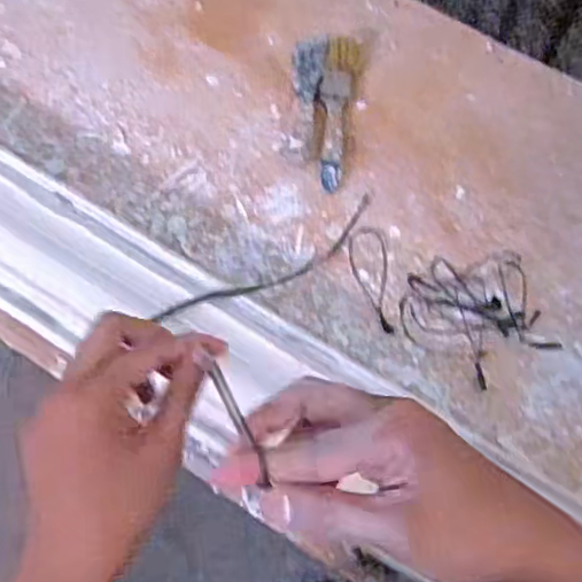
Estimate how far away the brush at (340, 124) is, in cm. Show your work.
Opposite edges: (350, 36), (324, 188)
True size parallel to the image plane ≈ 17.8 cm
Size in pixels = √((350 − 324)² + (188 − 36)²) = 154 px
Focal length ≈ 710 px
Depth = focal length × true size ÷ size in pixels = 710 × 17.8 ÷ 154 = 82.1 cm
